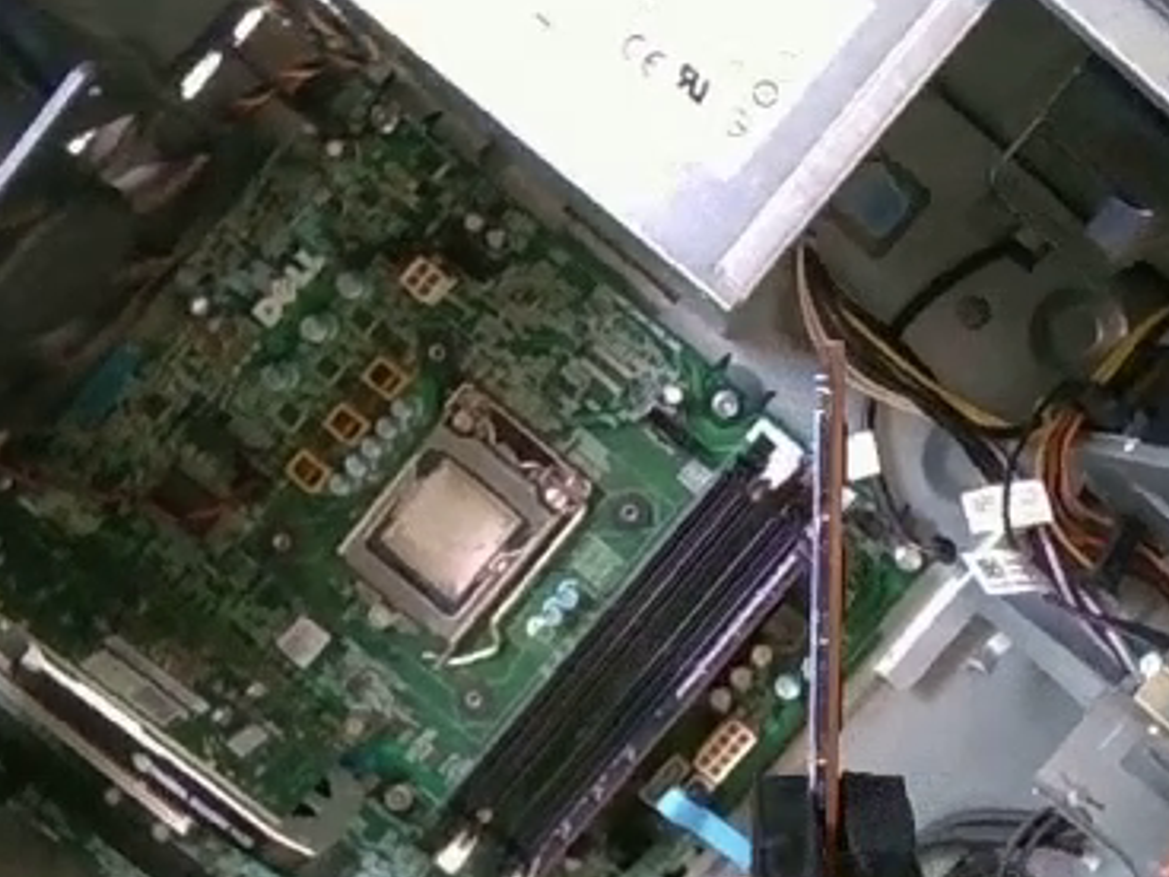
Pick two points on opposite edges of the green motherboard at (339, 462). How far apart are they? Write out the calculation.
Physical size ≈ 24.1 cm
Opposite edges: (52, 828), (533, 216)
Size in the image = √((533 − 52)² + (828 − 216)²) = 778 px
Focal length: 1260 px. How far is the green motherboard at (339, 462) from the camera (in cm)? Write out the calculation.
Distance from the camera = focal length × physical size ÷ size in the image = 1260 × 24.1 ÷ 778 = 39.0 cm
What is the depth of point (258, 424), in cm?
37.9
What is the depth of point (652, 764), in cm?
38.3
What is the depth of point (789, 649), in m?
0.38
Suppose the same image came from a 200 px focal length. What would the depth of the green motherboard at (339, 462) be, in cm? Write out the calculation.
Distance from the camera = focal length × physical size ÷ size in the image = 200 × 24.1 ÷ 778 = 6.2 cm
